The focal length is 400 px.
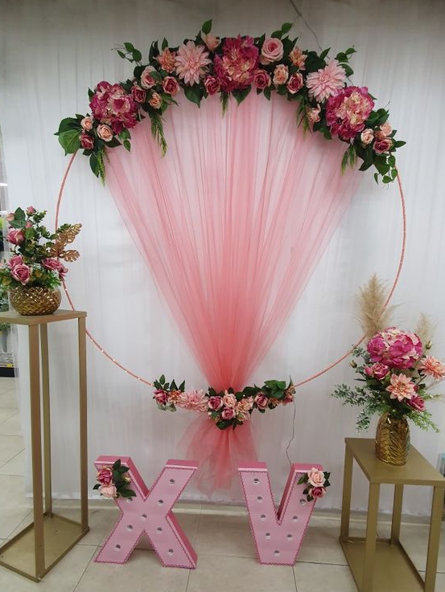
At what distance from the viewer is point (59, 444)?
6.86 ft

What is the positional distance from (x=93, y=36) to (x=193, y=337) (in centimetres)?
145

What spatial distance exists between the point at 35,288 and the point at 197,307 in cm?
69

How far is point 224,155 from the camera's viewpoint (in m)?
1.82

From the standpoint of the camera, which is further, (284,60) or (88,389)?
(88,389)

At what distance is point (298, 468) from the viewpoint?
5.47ft

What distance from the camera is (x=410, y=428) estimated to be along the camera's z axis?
6.37 ft

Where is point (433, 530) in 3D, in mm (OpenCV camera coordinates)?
(801, 894, 1463)

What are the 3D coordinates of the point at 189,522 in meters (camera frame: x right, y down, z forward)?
(-0.17, 1.15, 1.95)

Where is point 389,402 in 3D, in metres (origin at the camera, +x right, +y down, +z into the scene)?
(0.66, 0.42, 1.55)

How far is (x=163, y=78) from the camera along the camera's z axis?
1.73 m

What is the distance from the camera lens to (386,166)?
1.71 metres

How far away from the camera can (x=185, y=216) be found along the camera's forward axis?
1.85 metres

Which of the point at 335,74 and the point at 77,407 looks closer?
the point at 335,74

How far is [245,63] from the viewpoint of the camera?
1681 mm

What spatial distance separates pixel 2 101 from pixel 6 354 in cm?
320

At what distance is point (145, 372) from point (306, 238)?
1.03m

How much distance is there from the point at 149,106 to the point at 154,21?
406mm

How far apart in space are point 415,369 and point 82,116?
180 cm

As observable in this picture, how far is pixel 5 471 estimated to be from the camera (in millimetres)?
2476
